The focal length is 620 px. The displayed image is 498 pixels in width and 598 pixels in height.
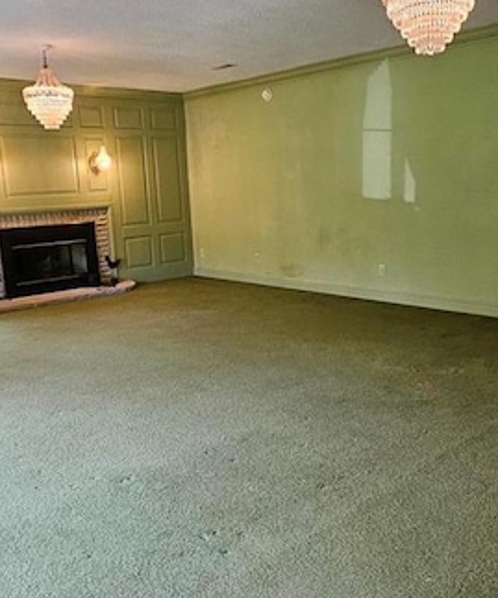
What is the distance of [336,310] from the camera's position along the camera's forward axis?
6543mm

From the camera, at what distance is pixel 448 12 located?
2.86 m

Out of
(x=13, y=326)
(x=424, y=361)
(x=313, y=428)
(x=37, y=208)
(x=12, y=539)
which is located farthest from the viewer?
(x=37, y=208)

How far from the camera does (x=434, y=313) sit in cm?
617

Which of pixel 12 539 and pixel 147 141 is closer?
pixel 12 539

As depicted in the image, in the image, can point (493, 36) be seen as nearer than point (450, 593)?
No

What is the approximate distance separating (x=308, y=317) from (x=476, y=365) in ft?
6.98

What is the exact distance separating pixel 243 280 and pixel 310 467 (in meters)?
5.68

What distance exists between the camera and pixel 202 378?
14.7 feet

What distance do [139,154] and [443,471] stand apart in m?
6.79

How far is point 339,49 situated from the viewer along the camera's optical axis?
620 cm

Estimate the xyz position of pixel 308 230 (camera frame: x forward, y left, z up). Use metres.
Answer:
(7.52, -0.74, 0.83)

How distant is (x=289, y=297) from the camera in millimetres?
7353

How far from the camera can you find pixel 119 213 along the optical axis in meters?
8.47

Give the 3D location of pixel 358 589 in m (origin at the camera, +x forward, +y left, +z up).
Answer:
(2.12, -0.38, -1.00)

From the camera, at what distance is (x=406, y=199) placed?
644 centimetres

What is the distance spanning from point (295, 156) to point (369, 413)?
4.53 m

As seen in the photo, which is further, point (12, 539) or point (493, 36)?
point (493, 36)

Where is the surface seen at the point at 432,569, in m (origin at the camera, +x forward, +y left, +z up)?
(2.20, -0.67, -0.97)

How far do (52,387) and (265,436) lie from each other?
69.9 inches

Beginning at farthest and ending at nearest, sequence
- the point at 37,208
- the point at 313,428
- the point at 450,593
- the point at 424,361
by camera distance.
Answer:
the point at 37,208, the point at 424,361, the point at 313,428, the point at 450,593

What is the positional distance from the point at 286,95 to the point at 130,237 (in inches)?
113

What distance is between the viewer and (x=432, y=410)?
12.0 feet
